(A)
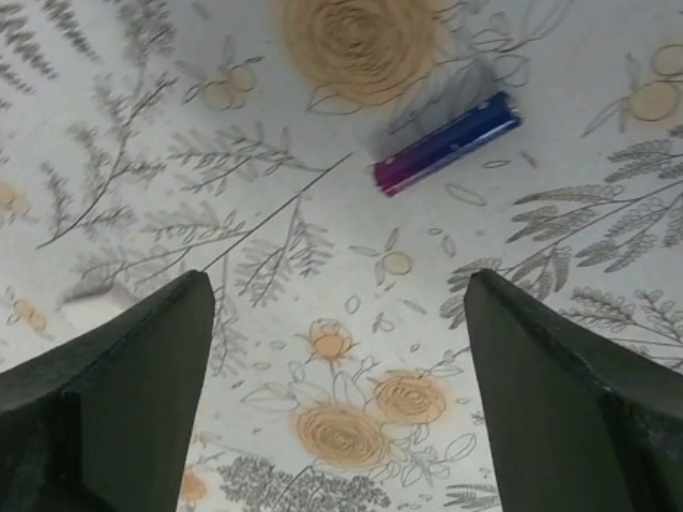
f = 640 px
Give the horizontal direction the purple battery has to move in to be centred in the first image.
left
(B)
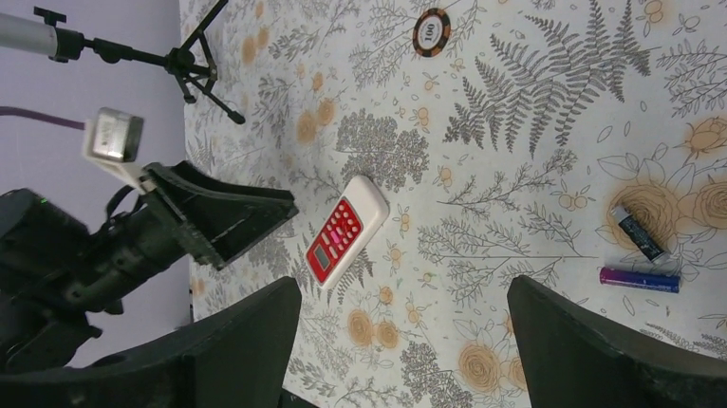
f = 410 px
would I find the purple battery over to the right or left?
right
